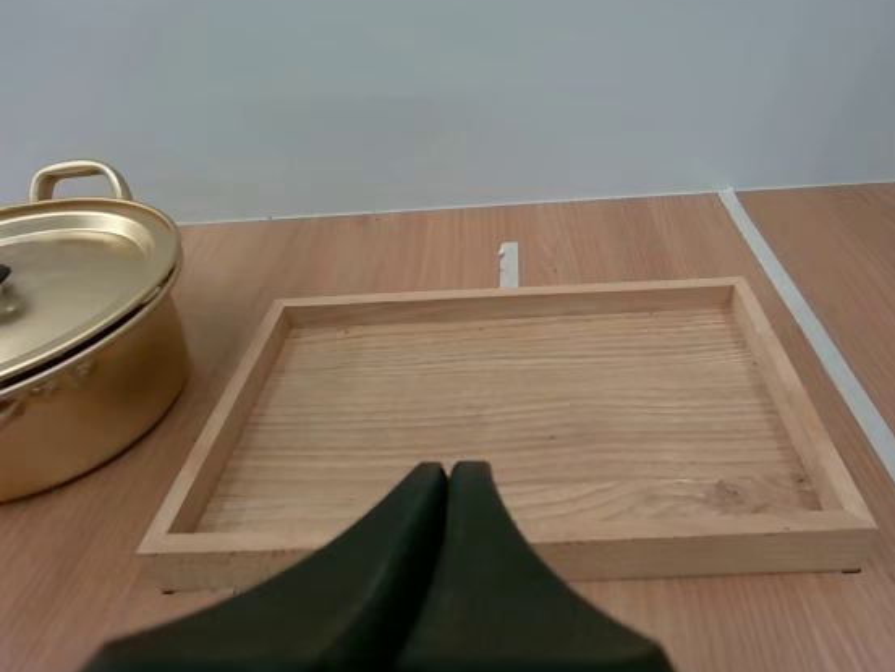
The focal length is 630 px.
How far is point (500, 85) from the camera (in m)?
0.423
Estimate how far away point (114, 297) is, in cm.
27.5
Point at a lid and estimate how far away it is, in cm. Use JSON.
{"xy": [88, 259], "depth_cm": 30.3}
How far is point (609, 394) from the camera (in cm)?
29.4
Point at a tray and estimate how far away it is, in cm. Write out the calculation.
Pixel: (641, 418)
Edges: (195, 448), (819, 422)
Size in pixels = sqrt((819 - 195)^2 + (448 - 422)^2) = 625 px
True size: about 25.9 cm
Distance = focal length * true size / size in pixels = 630 * 25.9 / 625 = 26.1 cm
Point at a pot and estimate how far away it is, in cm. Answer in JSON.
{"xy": [91, 336], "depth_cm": 25.2}
